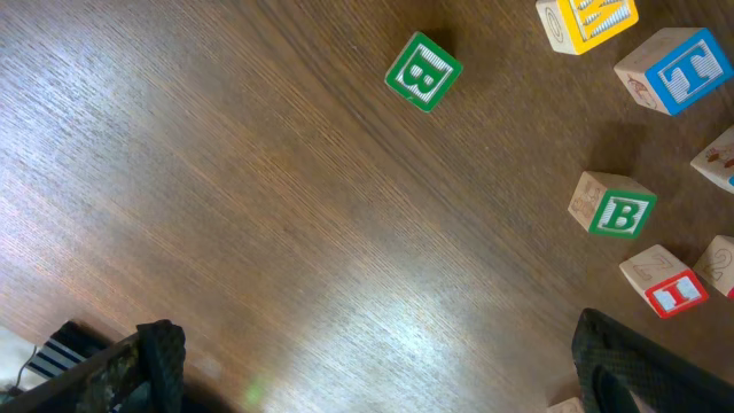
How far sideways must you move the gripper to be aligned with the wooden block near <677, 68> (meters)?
Right by 0.152 m.
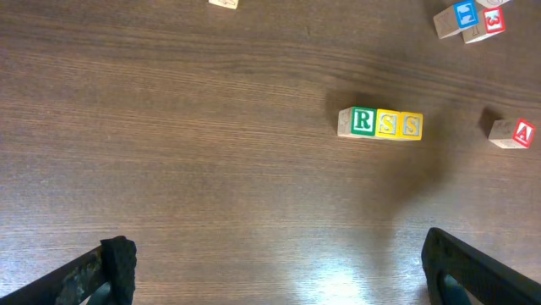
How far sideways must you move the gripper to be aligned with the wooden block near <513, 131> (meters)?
Right by 0.312 m.
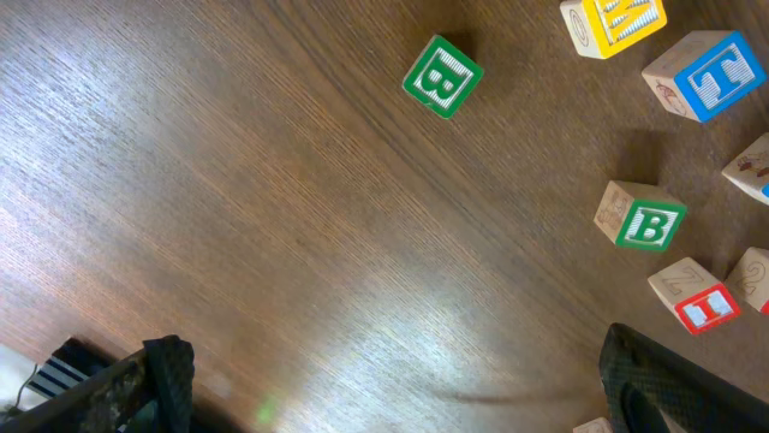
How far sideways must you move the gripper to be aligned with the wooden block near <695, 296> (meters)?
Right by 0.190 m.
